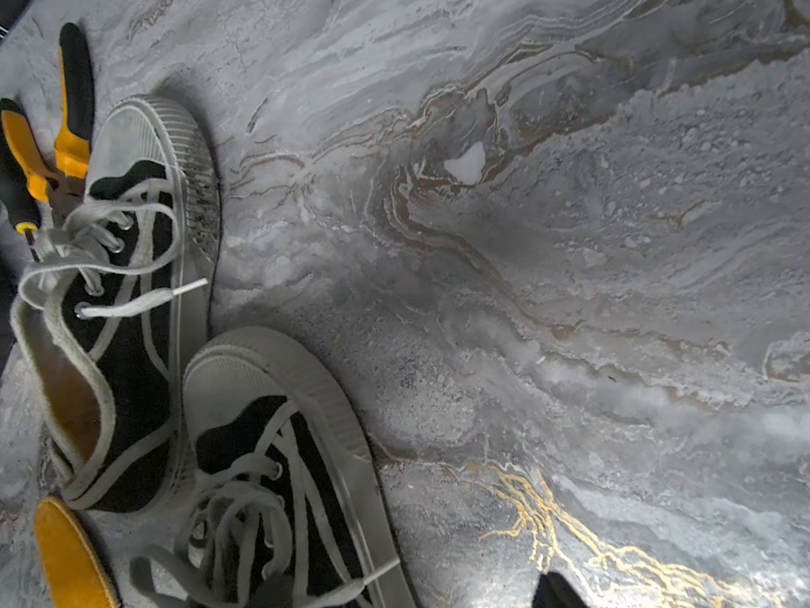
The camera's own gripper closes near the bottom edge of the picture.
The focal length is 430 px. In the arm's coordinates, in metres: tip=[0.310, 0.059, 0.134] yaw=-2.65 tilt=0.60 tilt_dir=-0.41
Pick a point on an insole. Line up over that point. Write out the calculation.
Insole: pixel (88, 597)
Where the gripper would land: (520, 466)
Gap right in the image ~ -0.338 m
Gap up in the image ~ -0.133 m
Image right, in the arm's axes = (cos(yaw), sin(yaw)) = (cos(-2.65), sin(-2.65)) = (-0.882, -0.472)
Image up, in the arm's axes = (-sin(yaw), cos(yaw)) = (0.472, -0.882)
Move = gap right * image right + gap up * image up = -0.338 * (-0.882, -0.472) + (-0.133) * (0.472, -0.882) = (0.235, 0.277) m
Target = tip + move = (0.310, 0.059) + (0.235, 0.277) = (0.545, 0.336) m
Distance to move = sqrt(0.235**2 + 0.277**2) = 0.363 m
Already lined up (within 0.02 m)? 0.363 >= 0.02, so no
